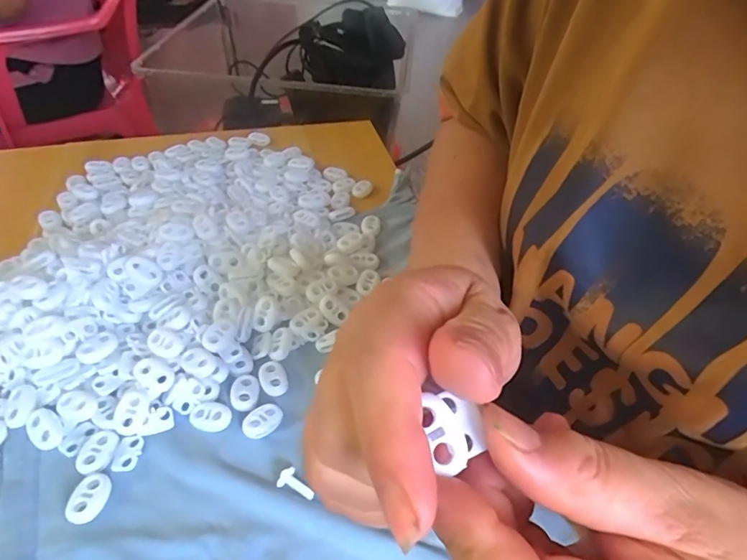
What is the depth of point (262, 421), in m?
0.26
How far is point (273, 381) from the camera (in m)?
0.28
